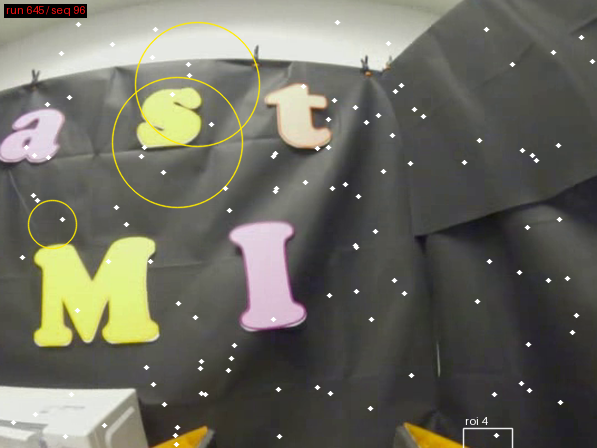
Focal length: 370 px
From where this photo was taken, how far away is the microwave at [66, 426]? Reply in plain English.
It's 37.4 centimeters away.

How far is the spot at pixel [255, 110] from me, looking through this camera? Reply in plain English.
Roughly 109.6 centimeters from the viewpoint.

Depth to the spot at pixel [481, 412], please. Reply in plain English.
About 65.2 centimeters from the camera.

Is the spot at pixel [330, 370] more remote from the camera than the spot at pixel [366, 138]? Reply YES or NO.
NO

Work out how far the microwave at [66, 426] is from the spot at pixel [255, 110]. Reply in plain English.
approx 106.7 centimeters

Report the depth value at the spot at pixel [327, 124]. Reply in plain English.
Maybe 111.4 centimeters.

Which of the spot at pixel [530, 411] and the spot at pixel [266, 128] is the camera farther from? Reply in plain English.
Looks like the spot at pixel [266, 128].

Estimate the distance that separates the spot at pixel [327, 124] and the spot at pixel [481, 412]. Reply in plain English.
Straight line: 103.6 centimeters.

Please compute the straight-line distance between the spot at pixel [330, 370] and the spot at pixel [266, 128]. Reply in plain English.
Estimated: 82.3 centimeters.

